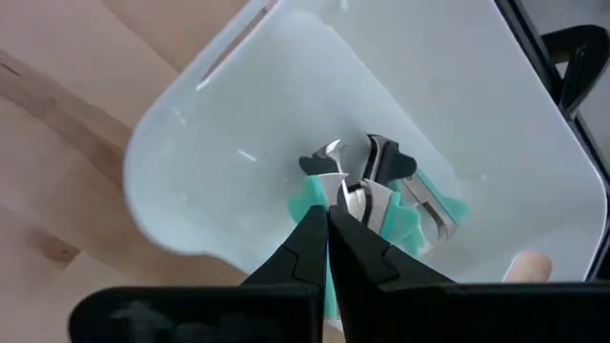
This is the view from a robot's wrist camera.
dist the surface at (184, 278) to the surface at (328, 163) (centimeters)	9.3
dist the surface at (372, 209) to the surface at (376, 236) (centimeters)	7.4
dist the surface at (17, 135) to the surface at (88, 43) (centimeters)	4.7
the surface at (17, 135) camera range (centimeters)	12.3
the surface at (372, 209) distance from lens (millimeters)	151
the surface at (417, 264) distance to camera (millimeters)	66
